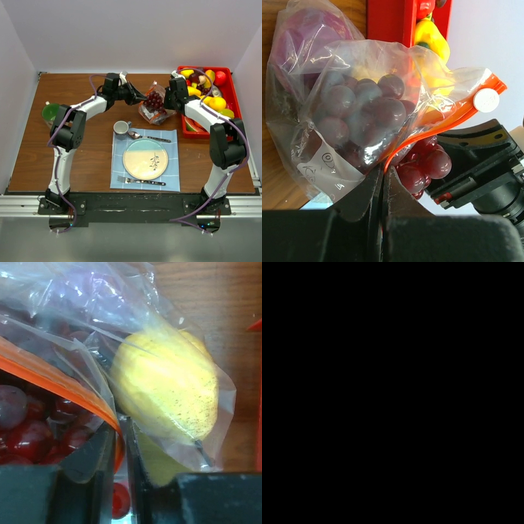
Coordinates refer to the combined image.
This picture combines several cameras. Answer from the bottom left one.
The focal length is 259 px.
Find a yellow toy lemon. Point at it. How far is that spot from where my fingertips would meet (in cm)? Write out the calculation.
Where the fingertips would meet: at (120, 423), depth ≈ 14.9 cm
Yellow toy lemon: at (166, 382), depth ≈ 16.1 cm
Forward = object depth − fingertip depth = 16.1 − 14.9 = 1.2 cm
Right of the fingertips ≈ 2.9 cm
Down from the fingertips ≈ -2.4 cm
Total distance = √(forward² + right² + down²) = √(1.2² + 2.9² + (-2.4)²) = 4.0 cm
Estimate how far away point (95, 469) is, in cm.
7.6
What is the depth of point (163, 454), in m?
0.091
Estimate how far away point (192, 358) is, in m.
0.166
